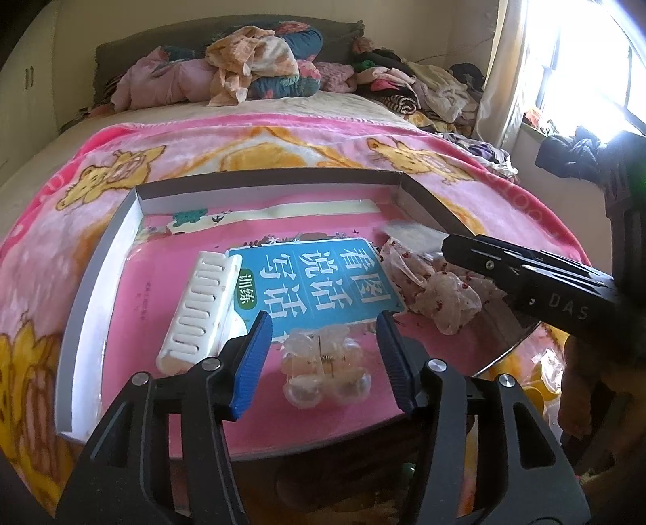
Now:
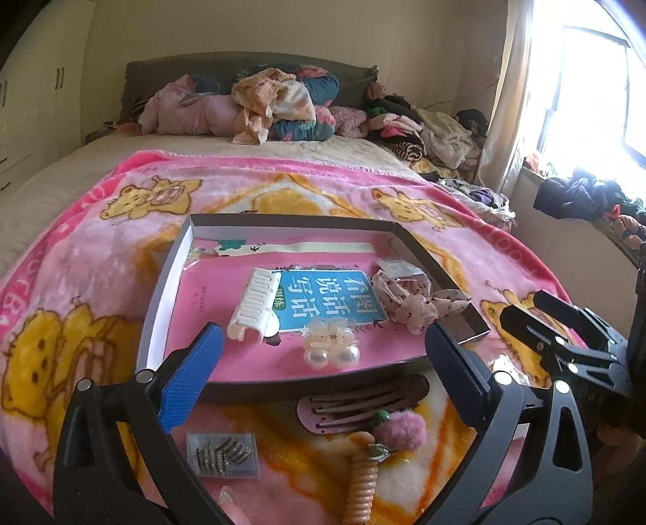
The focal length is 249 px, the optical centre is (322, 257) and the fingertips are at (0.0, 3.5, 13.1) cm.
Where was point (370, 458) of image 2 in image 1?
out of view
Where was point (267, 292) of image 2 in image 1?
[217, 293]
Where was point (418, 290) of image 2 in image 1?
[446, 266]
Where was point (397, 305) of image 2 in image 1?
[419, 289]
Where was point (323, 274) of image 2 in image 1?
[310, 246]
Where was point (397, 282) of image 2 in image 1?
[419, 256]
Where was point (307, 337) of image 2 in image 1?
[287, 360]
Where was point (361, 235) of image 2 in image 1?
[359, 190]
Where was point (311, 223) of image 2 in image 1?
[292, 178]
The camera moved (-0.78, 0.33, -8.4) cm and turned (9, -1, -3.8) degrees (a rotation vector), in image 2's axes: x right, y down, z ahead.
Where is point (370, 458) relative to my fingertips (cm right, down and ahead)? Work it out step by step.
In image 1: out of view, so can't triangulate
Estimated depth ≈ 11.6 cm
Right of the camera ≈ 3.0 cm
Down from the camera ≈ 12.7 cm
From the fingertips = (right, down, depth) - fingertips = (3.0, 12.7, 11.6) - (0.0, 3.5, 13.1) = (3.0, 9.2, -1.5) cm
Between the fingers? no
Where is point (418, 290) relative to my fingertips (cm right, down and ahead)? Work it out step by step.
In image 1: (446, 266)
Lens distortion: small
With the camera's turn undone = (446, 266) rotated by (-9, 1, 3.8) degrees = (452, 315)
Disparity in x = 452 - 418 = 34 px
Pixels from centre = 452 - 322 = 130 px
Depth = (focal length × move right - pixels from centre × move ahead) / disparity = (249 × (-0.78) - 130 × (-8.4)) / 34 = (-194.22 - (-1092)) / 34 = 897.78 / 34 = 26.4 cm
Right of the camera ≈ 10.9 cm
Down from the camera ≈ 3.8 cm
From the fingertips = (right, down, depth) - fingertips = (10.9, 3.8, 26.4) - (0.0, 3.5, 13.1) = (10.9, 0.3, 13.3) cm
Between the fingers? no
